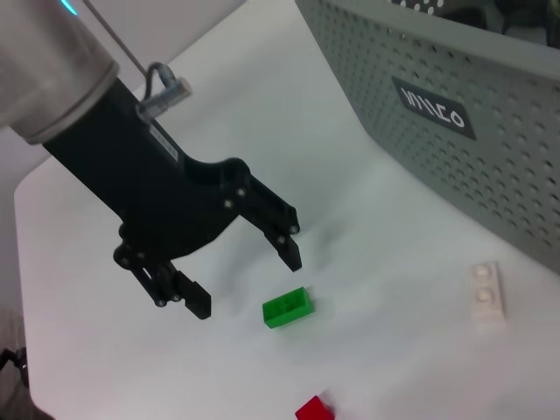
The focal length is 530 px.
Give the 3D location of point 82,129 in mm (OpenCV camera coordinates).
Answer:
(-90, -37, 237)

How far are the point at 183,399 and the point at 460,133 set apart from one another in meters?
0.248

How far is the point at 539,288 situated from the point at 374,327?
0.094m

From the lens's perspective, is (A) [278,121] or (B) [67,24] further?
(A) [278,121]

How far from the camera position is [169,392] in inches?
14.57

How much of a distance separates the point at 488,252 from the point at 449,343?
0.062m

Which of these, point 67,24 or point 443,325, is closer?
point 67,24

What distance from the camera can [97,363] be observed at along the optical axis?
1.395 feet

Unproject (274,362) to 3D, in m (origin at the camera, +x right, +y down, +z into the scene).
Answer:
(-0.007, 0.096, 0.341)

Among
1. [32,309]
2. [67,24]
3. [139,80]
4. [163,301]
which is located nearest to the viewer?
[67,24]

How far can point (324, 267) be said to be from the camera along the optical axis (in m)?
0.371

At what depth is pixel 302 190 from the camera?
0.435m

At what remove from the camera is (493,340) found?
0.928ft

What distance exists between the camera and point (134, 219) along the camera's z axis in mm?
276

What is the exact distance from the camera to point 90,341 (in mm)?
447

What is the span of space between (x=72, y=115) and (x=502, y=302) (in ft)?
0.782

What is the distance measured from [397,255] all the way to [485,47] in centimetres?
18.2

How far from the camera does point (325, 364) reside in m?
0.323

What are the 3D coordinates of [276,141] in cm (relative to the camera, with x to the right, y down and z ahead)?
(-0.8, -6.7, 49.5)

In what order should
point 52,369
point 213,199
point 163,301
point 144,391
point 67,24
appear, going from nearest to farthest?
point 67,24 → point 213,199 → point 163,301 → point 144,391 → point 52,369

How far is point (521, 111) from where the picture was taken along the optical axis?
0.655ft

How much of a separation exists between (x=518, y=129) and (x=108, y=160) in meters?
0.180

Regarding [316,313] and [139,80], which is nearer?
[316,313]
